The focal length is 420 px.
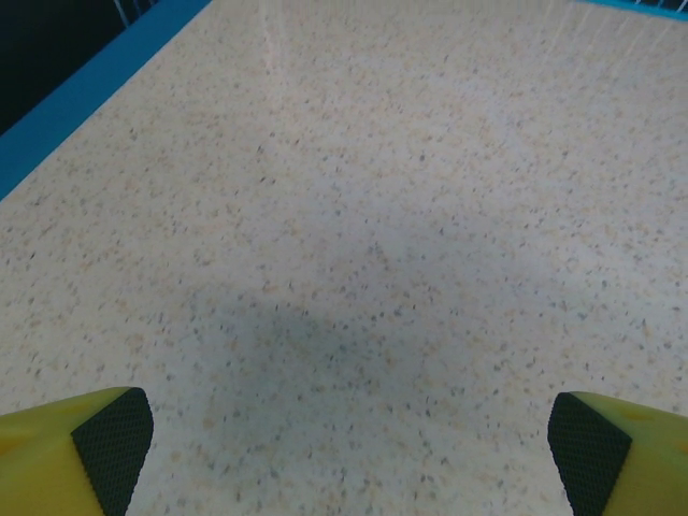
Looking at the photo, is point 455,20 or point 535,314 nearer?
point 535,314

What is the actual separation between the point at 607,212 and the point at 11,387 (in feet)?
1.073

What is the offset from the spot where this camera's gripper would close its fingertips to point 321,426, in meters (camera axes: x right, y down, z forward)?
(-0.011, 0.040, 0.090)

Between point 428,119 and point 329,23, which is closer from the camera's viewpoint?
point 428,119

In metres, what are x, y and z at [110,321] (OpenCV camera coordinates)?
(-0.116, 0.032, 0.206)

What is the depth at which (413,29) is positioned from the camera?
34.6 centimetres

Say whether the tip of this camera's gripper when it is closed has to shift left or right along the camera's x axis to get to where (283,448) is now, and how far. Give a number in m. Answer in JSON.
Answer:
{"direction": "left", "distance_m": 0.027}

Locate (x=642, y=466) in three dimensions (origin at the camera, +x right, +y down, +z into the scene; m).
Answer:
(0.047, 0.033, 0.066)

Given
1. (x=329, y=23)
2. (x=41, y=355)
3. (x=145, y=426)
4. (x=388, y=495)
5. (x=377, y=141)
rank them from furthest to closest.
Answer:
(x=329, y=23)
(x=377, y=141)
(x=41, y=355)
(x=388, y=495)
(x=145, y=426)

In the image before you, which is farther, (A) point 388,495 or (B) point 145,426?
(A) point 388,495

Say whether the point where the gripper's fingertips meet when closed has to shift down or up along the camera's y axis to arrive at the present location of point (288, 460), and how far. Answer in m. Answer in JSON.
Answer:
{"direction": "down", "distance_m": 0.051}

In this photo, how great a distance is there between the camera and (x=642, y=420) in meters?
0.074

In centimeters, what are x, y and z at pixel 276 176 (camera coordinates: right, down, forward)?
(-4.1, -5.0, 25.8)

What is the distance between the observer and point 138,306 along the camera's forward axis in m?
0.211

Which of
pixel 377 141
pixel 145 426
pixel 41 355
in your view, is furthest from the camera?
pixel 377 141

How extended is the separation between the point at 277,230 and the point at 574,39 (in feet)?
0.989

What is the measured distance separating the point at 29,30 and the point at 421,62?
27.9 centimetres

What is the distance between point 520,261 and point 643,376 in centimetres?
7.8

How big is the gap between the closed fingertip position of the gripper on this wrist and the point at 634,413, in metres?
0.055

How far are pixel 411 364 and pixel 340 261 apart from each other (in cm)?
6.6

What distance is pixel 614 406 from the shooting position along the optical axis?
3.15 inches

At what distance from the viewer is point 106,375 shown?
0.192m

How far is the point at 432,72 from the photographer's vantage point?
0.316m

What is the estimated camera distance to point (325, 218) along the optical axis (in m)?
0.242

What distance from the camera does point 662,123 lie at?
291mm

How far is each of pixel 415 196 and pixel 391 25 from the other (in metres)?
0.186

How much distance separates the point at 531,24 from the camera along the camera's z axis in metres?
0.354
